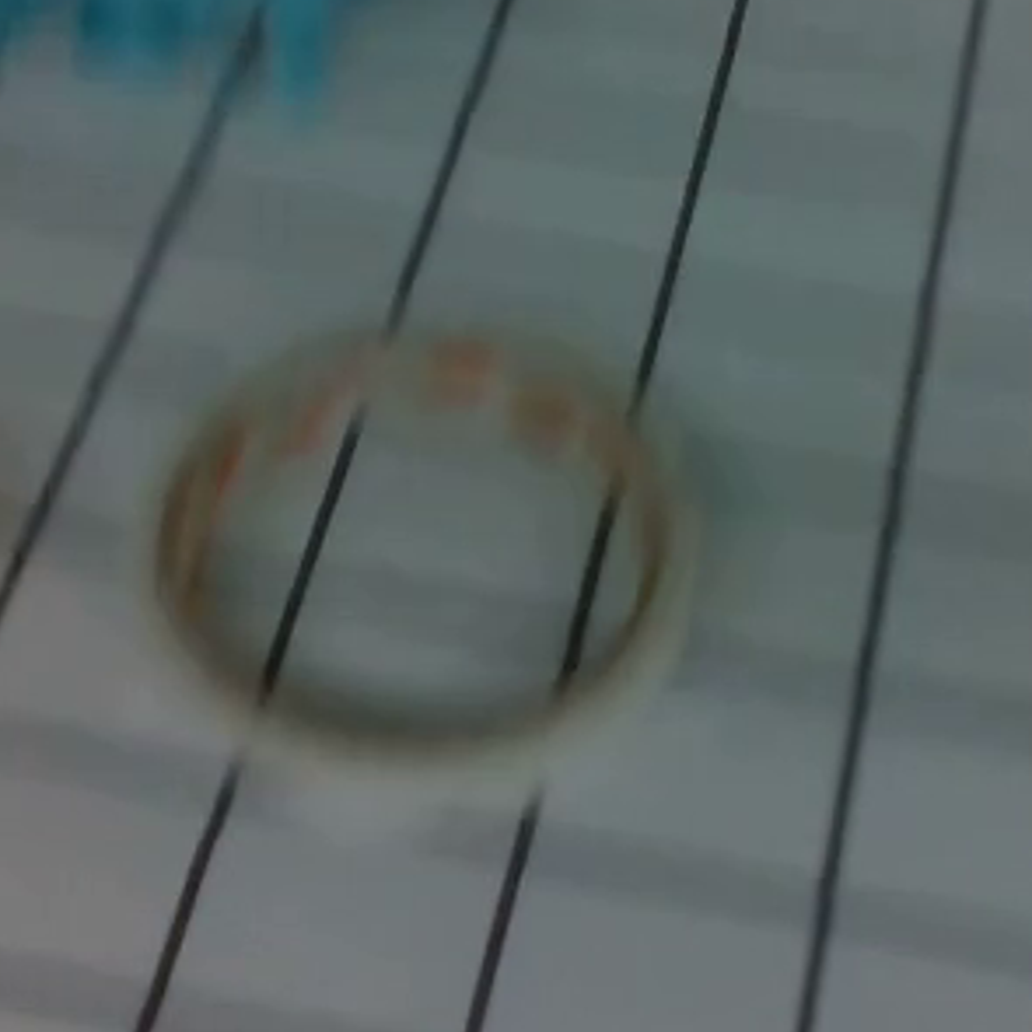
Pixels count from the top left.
I'd like to know the width of the tape roll. Measure in centimetres. Format: JSON Answer: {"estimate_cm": 8.9}
